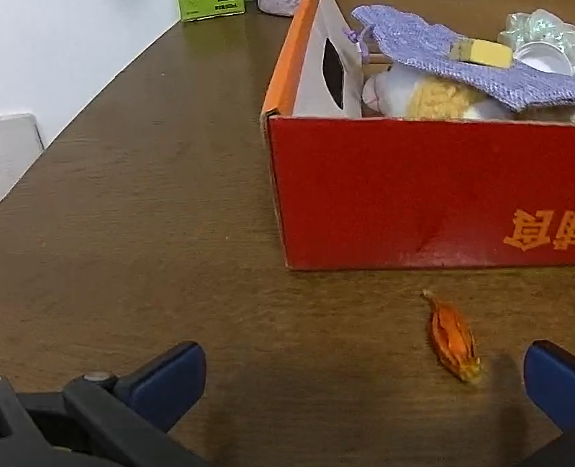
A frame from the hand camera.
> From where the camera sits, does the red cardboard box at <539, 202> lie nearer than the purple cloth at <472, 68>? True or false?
True.
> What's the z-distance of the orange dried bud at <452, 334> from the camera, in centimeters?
Roughly 16.1cm.
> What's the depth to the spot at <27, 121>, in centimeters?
Roughly 78.3cm.
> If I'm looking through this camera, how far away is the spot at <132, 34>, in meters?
Roughly 0.656m.
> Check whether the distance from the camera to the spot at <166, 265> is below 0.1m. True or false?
False.
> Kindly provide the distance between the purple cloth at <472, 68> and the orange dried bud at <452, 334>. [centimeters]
Roughly 11.4cm.
